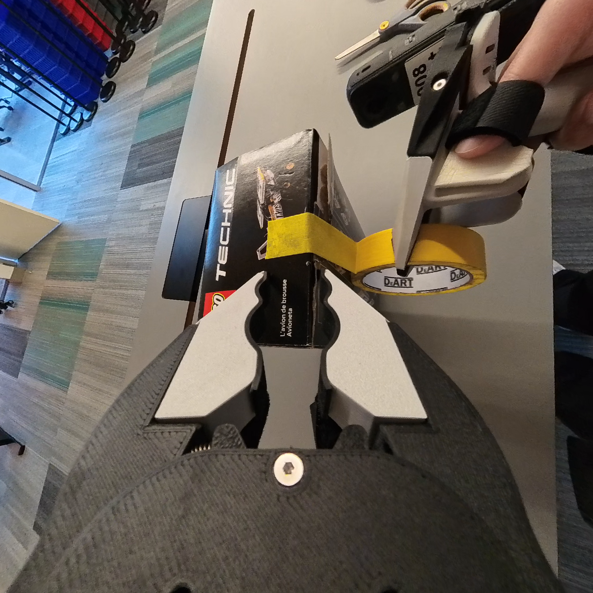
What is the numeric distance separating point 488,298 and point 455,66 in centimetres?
28.5

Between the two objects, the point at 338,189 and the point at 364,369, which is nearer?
the point at 364,369

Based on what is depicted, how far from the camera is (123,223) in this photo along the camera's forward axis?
2.114 m

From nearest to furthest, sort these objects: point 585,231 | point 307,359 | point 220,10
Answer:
point 307,359
point 220,10
point 585,231

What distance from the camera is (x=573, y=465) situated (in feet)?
1.002

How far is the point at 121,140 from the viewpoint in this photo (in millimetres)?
2415

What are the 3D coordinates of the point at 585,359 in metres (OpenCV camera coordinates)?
(0.610, 0.133, 0.525)

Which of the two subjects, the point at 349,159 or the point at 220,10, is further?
the point at 220,10

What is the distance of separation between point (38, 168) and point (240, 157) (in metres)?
4.675

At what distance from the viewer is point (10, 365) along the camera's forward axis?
2489mm

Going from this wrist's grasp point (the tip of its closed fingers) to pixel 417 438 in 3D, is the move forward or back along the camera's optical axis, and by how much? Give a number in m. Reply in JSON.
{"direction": "back", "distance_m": 0.094}

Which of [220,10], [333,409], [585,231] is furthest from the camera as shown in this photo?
[585,231]

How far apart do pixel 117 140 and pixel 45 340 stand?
2017 millimetres

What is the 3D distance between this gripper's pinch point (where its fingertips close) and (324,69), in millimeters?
590

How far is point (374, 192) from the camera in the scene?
421 mm

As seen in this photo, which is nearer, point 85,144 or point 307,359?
point 307,359

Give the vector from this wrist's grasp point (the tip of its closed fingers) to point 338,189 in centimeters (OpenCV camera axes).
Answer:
(3.3, -7.0, 4.4)

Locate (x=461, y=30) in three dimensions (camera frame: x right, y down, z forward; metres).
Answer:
(0.089, -0.143, 0.134)

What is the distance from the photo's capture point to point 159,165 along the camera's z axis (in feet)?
6.747

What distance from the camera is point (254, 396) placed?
7.1 cm

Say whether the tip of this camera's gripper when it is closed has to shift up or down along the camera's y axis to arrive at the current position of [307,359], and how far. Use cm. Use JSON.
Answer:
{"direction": "down", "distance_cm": 11.8}

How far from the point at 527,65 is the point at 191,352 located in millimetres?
190

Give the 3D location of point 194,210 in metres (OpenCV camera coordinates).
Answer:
(-0.249, -0.209, 0.604)

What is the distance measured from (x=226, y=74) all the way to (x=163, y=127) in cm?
197.4

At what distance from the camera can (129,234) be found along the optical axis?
6.699ft

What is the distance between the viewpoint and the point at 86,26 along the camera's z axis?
2776 mm

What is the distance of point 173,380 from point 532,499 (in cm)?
40.4
